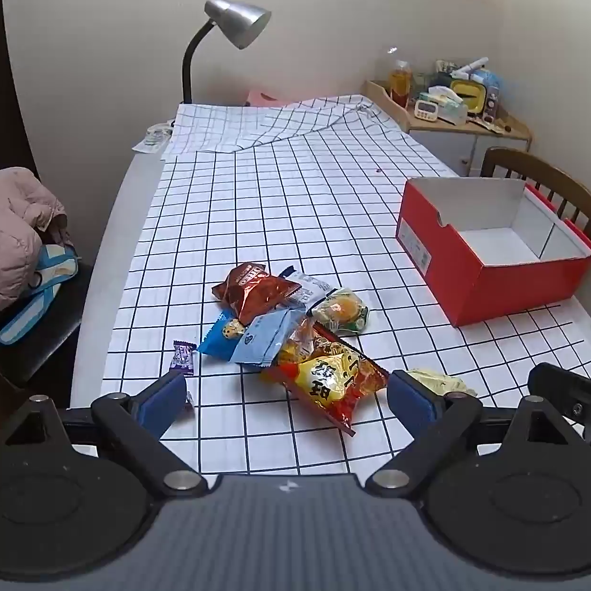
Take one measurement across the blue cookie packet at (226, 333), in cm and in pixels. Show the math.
Physical size ≈ 5.0 cm
Opposite edges: (212, 356), (237, 319)
Apparent size = √((237 - 212)² + (356 - 319)²) = 45 px
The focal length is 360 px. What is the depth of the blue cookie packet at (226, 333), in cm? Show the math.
Depth = focal length · physical size / apparent size = 360 · 5.0 / 45 = 40.0 cm
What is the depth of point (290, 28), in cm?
97.1
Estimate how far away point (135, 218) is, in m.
0.637
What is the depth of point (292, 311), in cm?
37.4
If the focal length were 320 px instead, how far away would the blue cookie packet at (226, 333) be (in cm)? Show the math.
Depth = focal length · physical size / apparent size = 320 · 5.0 / 45 = 35.6 cm
